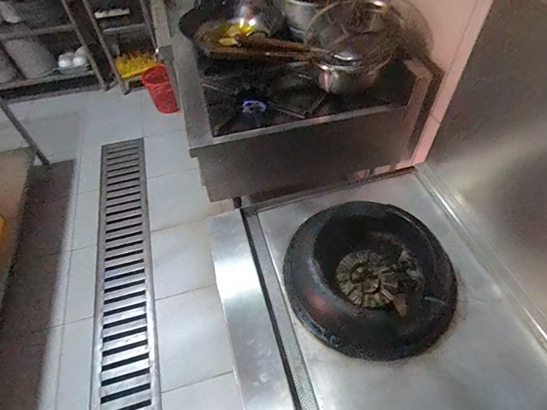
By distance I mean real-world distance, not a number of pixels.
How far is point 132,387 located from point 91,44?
6.630ft

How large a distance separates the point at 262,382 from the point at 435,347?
0.39 m

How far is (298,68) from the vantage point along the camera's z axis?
1.11 metres

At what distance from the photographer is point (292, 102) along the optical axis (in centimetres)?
114.8

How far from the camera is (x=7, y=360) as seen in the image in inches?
49.50

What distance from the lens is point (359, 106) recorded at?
108.6 cm

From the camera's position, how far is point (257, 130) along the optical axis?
1.04 m

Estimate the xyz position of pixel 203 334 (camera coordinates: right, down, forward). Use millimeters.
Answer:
(-300, 559, 1474)

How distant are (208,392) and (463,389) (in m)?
0.98

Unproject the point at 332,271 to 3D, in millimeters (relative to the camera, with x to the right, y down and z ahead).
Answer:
(160, 181, 929)

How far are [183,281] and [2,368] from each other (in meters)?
0.72

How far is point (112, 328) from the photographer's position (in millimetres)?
1503

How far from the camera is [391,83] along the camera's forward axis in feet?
3.42

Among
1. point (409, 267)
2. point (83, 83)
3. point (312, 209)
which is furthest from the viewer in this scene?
point (83, 83)

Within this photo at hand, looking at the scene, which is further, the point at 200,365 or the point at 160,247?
the point at 160,247

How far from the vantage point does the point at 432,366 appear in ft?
2.42

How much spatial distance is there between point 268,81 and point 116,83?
190.9 centimetres

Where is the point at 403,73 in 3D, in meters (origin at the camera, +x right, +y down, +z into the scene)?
(0.389, -0.394, 1.025)

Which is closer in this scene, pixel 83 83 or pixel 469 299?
pixel 469 299

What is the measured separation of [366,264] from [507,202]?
16.47 inches

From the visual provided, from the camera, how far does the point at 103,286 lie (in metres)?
1.61

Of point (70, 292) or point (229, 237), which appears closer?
point (229, 237)

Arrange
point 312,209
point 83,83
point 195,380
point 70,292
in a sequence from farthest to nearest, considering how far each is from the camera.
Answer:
point 83,83
point 70,292
point 195,380
point 312,209
